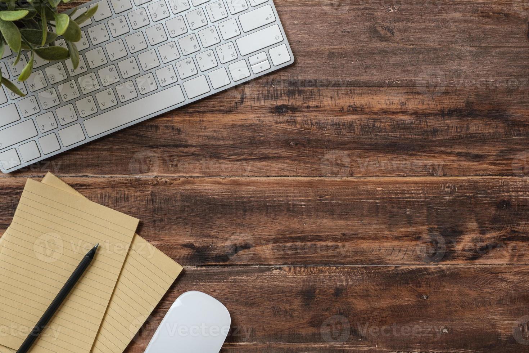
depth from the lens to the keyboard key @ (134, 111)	467 mm
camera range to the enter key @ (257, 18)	471 mm
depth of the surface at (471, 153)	493 mm
